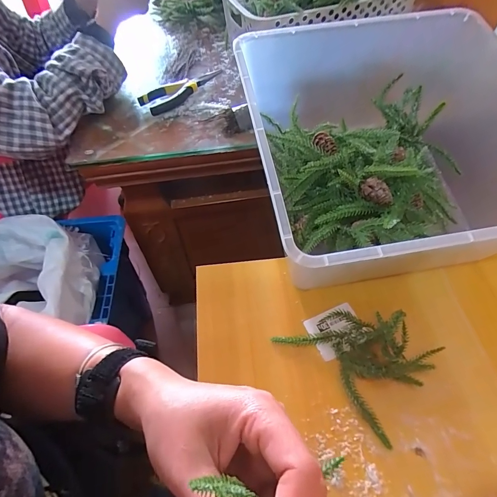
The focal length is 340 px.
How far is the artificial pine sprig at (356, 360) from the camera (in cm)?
33.9
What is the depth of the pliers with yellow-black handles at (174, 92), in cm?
57.8
